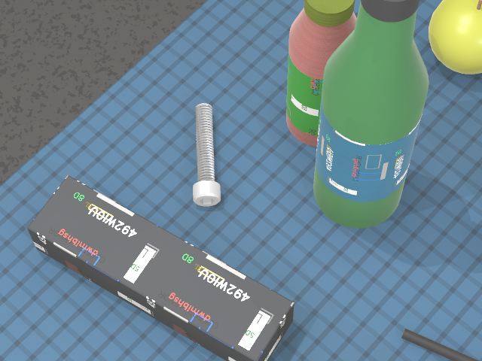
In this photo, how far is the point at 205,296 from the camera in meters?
0.67

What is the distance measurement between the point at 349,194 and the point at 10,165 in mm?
884

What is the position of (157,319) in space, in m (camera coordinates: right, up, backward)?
(-0.053, -0.089, -0.694)

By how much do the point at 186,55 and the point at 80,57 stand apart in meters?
0.79

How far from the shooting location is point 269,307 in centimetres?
66.3

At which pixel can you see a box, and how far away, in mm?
[161, 274], 675 mm

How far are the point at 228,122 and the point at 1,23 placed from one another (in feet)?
2.99

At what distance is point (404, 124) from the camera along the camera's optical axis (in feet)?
2.00

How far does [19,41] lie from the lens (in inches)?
61.89

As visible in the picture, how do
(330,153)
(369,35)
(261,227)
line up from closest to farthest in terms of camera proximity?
(369,35)
(330,153)
(261,227)

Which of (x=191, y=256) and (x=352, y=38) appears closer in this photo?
(x=352, y=38)

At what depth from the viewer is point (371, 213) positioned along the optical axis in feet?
2.32

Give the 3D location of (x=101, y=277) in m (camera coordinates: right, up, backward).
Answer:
(-0.089, -0.062, -0.689)

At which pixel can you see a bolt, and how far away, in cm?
(205,160), 73.6 cm

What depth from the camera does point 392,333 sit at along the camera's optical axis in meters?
0.69

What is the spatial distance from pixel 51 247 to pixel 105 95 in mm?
134

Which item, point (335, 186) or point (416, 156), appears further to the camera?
point (416, 156)

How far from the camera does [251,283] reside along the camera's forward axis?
2.200 ft

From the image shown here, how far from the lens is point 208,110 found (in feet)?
2.48
